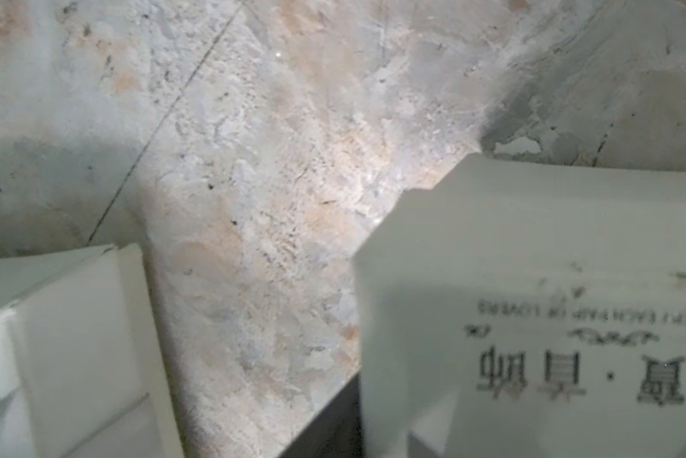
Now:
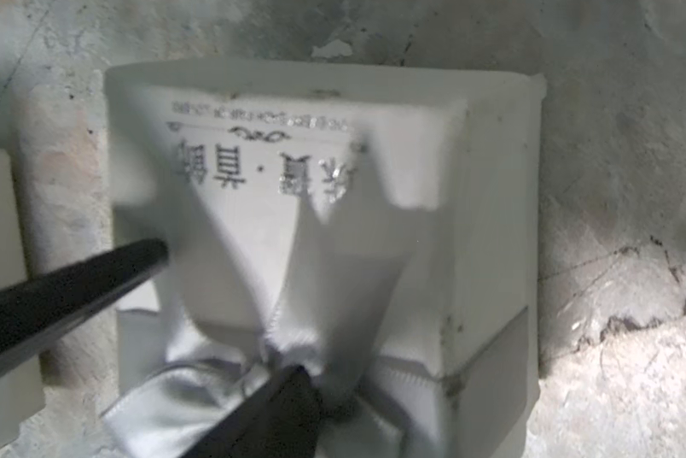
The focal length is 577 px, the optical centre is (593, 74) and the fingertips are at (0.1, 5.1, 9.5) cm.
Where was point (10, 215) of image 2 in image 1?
[146, 310]
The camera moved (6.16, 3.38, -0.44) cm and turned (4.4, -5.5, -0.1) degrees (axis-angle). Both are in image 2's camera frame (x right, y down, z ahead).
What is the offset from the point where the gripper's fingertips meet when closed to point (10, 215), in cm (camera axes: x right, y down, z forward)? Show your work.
Same point in image 1: (146, 310)
Lens distortion: small
Without the rotation = (146, 310) rotated by (-4.4, 5.5, 0.1) degrees = (215, 345)
Parallax in x = 215 - 10 = 205 px
Pixels from centre = 215 - 593 = -378 px
Depth = (focal length * move right - pixels from centre * move ahead) / parallax = (577 * 6.16 - (-378) * (-0.44)) / 205 = (3554.32 - 166.32) / 205 = 3388 / 205 = 16.5 cm
Right of the camera ~ -16.8 cm
Down from the camera ~ 3.8 cm
Offset = (right, down, depth) - fingertips = (-16.8, 3.8, 16.5) - (0.1, 5.1, 9.5) = (-16.9, -1.3, 7.0) cm
Between the fingers? no
